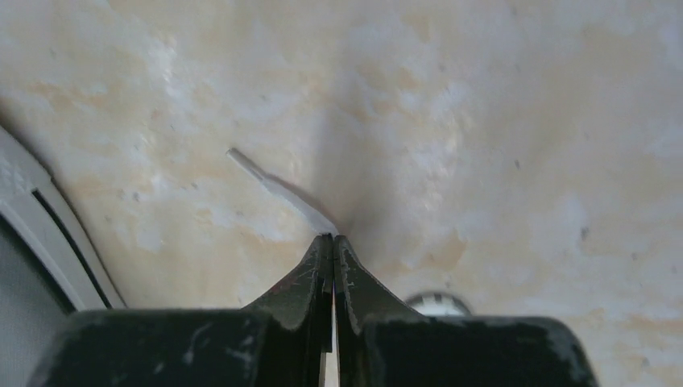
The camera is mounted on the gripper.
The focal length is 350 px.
The spot at <612, 267>: less than 10 inches from camera? (Y/N)
Y.

The spot at <161, 41>: less than 7 inches from camera? (Y/N)
Y.

The spot at <473, 72>: less than 10 inches from camera? (Y/N)
Y.

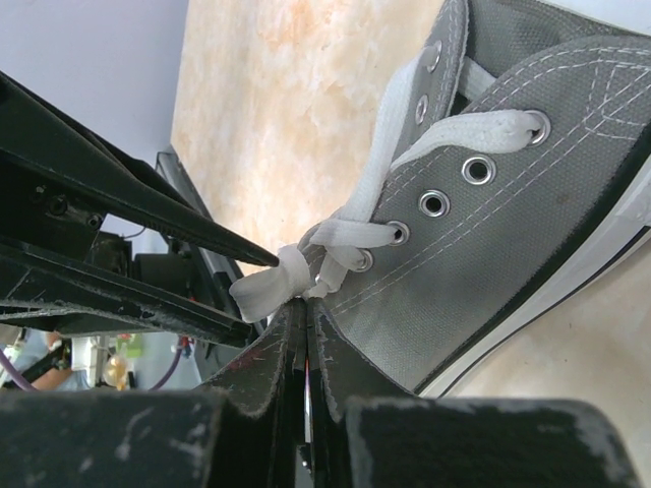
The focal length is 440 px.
The spot at <104, 125>: less than 14 inches from camera? (Y/N)
N.

The spot at <352, 236>: less than 7.6 inches from camera? (Y/N)
Y.

The spot at <187, 342>: less than 15 inches from camera? (Y/N)
N.

